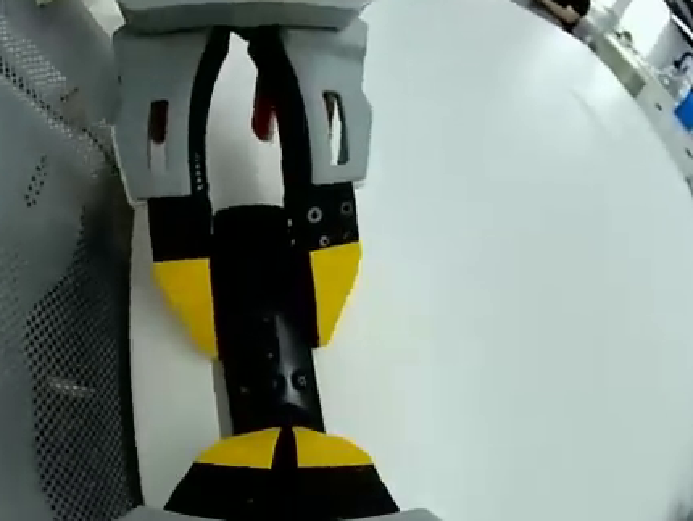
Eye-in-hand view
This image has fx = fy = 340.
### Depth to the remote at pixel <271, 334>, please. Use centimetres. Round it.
Roughly 13 cm.

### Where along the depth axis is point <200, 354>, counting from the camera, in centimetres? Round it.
Depth: 14 cm.

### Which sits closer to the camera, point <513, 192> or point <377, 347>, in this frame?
Point <377, 347>, by the look of it.

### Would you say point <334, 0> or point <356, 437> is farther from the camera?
My answer is point <356, 437>.

